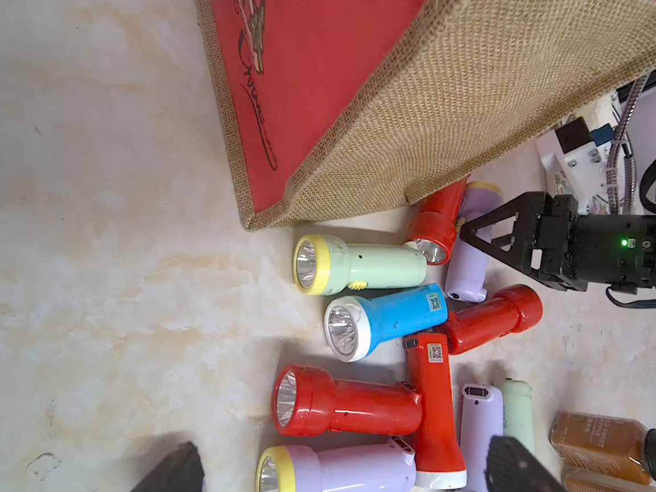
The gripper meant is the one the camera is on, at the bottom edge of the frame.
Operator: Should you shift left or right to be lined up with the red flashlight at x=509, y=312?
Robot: right
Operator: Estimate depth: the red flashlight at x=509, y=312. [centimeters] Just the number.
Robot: 39.0
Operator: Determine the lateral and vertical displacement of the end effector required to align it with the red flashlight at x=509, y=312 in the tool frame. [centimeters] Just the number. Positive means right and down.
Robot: [17.2, 14.1]
